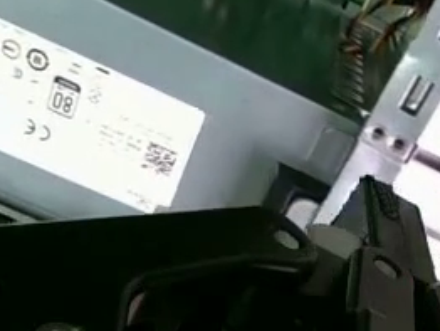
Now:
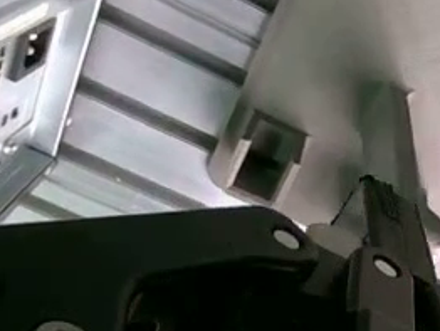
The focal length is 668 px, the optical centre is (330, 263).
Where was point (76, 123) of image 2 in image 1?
hidden
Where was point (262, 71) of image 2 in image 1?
out of view
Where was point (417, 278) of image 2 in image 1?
on the gripper
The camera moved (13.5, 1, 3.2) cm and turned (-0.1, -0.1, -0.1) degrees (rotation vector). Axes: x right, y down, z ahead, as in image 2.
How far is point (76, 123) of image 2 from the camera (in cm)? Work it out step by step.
Same point in image 1: hidden, so can't triangulate
Estimated depth ≈ 34.9 cm
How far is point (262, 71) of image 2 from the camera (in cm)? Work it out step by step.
Same point in image 1: out of view, so can't triangulate
Estimated depth ≈ 32.5 cm
